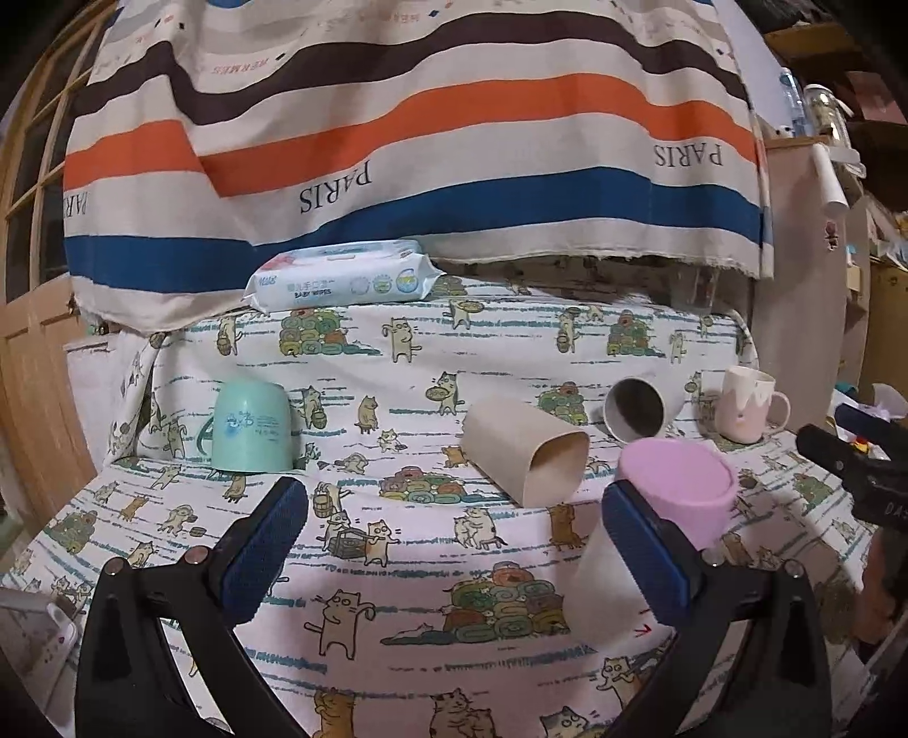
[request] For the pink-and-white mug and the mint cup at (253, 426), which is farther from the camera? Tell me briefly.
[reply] The pink-and-white mug is the more distant one.
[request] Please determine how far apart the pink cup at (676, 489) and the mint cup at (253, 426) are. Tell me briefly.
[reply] Approximately 0.330 metres.
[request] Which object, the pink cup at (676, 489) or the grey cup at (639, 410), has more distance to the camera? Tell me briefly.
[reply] Probably the grey cup.
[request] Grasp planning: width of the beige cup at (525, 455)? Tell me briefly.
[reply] 0.076 metres
